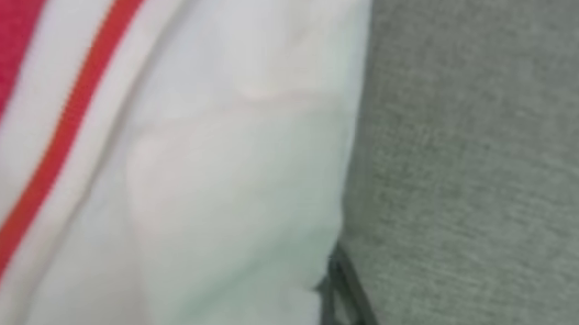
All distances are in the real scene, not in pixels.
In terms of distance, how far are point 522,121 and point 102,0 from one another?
0.258 ft

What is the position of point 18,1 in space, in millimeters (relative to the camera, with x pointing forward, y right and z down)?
(97, -47, -28)

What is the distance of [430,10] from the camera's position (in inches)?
3.92

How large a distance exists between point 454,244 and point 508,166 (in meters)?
0.02

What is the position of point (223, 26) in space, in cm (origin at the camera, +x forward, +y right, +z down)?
(9.6, -1.1, -2.3)

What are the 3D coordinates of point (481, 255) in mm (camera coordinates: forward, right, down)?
(101, 37, 18)

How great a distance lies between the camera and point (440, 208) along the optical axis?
0.330 ft

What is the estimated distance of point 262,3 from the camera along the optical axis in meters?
0.10

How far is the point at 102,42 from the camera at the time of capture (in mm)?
97

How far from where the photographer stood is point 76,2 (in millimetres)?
97

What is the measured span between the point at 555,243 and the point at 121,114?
0.277 feet

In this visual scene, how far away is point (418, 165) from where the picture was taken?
3.95 inches

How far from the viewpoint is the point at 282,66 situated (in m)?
0.09

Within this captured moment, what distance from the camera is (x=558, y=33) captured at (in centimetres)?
10.1

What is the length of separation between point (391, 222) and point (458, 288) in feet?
0.06

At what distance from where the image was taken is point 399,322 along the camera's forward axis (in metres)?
0.10
